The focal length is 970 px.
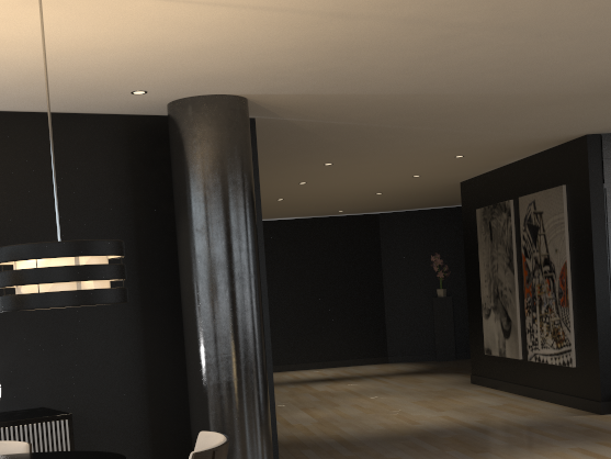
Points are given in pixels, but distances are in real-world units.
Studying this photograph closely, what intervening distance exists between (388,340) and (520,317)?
6.31 meters

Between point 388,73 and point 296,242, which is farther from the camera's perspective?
point 296,242

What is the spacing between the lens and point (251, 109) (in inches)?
278

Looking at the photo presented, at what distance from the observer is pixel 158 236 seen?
6.87m

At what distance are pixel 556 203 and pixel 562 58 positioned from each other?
428cm

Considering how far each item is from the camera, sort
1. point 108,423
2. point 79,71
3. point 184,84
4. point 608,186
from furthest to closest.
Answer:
point 608,186
point 108,423
point 184,84
point 79,71

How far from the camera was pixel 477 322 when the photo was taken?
12.9m

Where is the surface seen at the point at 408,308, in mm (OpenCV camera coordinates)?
(1862, 1429, 17657)

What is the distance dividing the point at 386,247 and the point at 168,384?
11.3 m

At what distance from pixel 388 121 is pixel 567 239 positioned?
10.1 ft

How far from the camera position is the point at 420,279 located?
17653 mm

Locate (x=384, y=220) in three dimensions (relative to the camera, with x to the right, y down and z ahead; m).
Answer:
(1.42, -0.15, 17.80)

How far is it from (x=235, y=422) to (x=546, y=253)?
5.40 meters

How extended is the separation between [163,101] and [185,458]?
98.6 inches

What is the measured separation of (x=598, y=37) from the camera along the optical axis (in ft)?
19.1

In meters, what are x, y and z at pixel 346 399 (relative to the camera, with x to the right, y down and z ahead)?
(0.52, 2.17, 12.33)

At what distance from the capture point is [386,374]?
15360 mm

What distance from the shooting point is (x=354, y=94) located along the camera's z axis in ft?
22.5

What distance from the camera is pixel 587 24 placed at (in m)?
5.50

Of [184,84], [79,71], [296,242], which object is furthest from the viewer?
[296,242]

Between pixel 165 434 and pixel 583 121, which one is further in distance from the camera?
pixel 583 121

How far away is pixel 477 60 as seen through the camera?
242 inches

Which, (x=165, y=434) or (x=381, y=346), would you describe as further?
(x=381, y=346)
